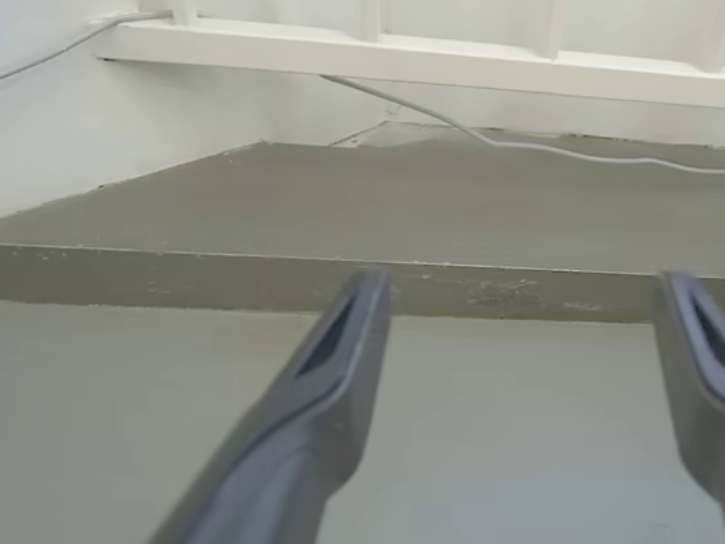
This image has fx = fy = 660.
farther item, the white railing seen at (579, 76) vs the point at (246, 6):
the point at (246, 6)
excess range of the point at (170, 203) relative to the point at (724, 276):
0.107 metres
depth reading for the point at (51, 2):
0.650 metres
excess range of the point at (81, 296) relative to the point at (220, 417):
0.111 metres
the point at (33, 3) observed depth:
0.640 metres
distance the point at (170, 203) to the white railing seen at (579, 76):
0.462 metres
